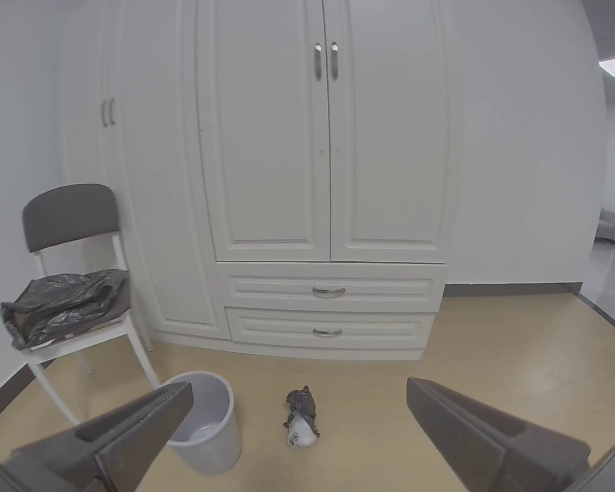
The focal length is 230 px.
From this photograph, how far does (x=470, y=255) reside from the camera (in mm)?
1241

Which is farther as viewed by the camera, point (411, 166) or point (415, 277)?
point (415, 277)

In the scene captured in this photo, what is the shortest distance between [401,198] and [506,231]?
1.045m

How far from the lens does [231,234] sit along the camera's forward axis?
75.5 centimetres

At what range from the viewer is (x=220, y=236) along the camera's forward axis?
0.761 metres

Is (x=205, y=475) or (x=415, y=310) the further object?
(x=415, y=310)

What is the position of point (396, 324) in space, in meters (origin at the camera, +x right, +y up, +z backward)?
(0.331, -0.283, -0.803)

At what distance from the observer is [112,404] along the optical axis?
1.933ft

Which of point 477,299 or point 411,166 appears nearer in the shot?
point 411,166

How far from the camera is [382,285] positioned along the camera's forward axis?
0.748 metres

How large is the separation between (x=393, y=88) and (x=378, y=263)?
0.524 m

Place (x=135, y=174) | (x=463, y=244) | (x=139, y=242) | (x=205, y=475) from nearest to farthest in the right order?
(x=205, y=475) → (x=135, y=174) → (x=139, y=242) → (x=463, y=244)

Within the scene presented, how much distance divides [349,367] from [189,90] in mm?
1150

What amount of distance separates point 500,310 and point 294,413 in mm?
1331

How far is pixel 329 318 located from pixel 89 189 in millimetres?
1032

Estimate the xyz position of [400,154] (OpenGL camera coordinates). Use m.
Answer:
(0.268, 0.265, -0.633)

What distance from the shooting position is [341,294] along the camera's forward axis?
2.533ft

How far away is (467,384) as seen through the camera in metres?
0.708

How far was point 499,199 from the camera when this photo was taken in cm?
112.1

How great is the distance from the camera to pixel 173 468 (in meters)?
0.428

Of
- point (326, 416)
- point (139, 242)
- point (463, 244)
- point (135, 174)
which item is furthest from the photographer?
point (463, 244)

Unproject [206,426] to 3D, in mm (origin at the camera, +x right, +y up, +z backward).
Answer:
(-317, -565, -567)

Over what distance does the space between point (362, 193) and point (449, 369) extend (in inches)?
30.94
